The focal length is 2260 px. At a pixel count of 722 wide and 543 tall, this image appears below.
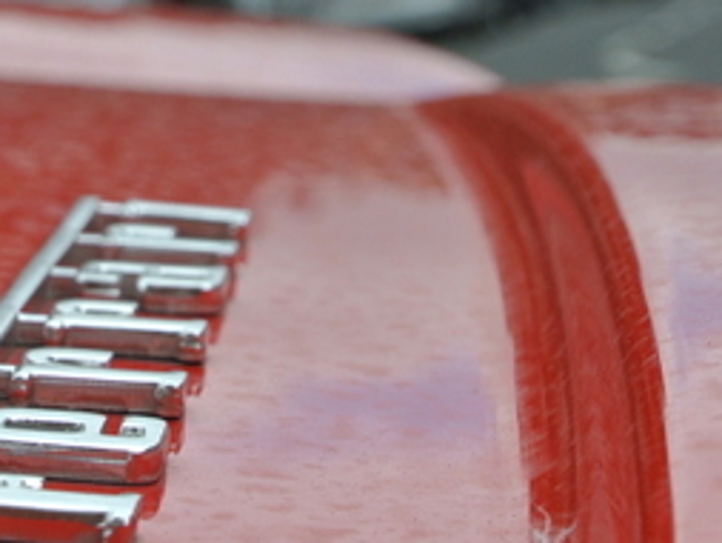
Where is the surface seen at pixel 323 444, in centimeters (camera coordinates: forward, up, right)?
(101, -8, -2)

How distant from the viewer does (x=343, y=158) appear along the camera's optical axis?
1.62 metres

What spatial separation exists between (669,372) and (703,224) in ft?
0.87

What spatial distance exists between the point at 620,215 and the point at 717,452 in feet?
1.36

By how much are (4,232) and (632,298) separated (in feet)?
1.27

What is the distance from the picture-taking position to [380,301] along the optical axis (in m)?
1.25

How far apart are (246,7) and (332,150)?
15746 mm

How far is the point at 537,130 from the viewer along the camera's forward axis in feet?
5.40

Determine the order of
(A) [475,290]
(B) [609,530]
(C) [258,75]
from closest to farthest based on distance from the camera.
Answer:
(B) [609,530]
(A) [475,290]
(C) [258,75]

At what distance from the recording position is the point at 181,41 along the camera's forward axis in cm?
241

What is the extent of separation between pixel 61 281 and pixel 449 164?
464 mm

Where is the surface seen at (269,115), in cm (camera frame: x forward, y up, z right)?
(183, 13, -7)

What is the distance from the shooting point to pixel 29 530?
2.84 feet

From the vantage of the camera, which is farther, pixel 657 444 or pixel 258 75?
pixel 258 75

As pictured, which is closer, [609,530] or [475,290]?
[609,530]

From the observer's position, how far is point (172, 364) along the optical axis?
3.64 feet

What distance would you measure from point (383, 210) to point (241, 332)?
305 mm

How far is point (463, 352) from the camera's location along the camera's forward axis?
1152mm

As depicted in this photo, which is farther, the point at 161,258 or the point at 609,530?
the point at 161,258

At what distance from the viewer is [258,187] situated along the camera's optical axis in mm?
1493

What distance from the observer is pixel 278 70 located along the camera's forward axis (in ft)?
7.54

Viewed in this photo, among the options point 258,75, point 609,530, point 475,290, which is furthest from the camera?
point 258,75

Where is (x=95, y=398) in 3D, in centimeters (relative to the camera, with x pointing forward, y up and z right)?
(102, -6, -12)
